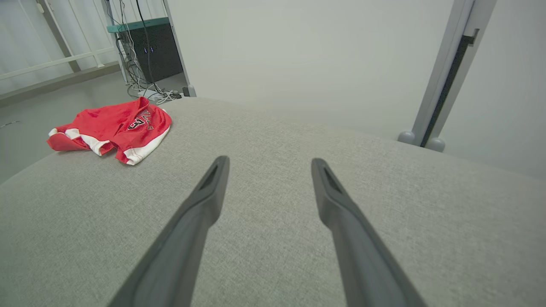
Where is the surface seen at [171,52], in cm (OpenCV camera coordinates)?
(-99.6, -97.6, 207.0)

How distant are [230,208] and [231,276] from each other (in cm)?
7.1

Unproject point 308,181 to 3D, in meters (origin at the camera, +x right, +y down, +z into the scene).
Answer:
(0.046, 0.038, 0.260)

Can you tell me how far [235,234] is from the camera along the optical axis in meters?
0.207

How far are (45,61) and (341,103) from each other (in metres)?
1.991

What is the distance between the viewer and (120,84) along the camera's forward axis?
6.645 ft

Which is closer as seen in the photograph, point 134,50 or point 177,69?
point 134,50

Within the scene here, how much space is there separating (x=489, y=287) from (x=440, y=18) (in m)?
0.508

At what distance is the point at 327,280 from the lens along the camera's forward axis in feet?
0.547

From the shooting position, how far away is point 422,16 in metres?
0.441

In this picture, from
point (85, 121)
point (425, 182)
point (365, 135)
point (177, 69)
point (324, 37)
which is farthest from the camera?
point (177, 69)

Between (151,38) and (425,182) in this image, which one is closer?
(425,182)

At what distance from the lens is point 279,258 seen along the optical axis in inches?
7.26

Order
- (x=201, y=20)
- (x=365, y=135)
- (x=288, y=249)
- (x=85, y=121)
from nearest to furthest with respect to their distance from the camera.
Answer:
(x=288, y=249) < (x=365, y=135) < (x=85, y=121) < (x=201, y=20)

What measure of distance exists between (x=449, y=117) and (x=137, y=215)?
26.18 inches

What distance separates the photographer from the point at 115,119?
16.02 inches

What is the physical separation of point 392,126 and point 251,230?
21.55 inches

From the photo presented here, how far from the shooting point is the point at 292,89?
73.0 centimetres

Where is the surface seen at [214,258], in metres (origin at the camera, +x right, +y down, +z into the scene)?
(-0.052, 0.099, 0.190)

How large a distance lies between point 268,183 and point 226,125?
0.194m

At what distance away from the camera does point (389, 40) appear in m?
0.498

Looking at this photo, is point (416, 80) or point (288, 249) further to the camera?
point (416, 80)

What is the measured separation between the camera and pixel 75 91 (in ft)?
5.829
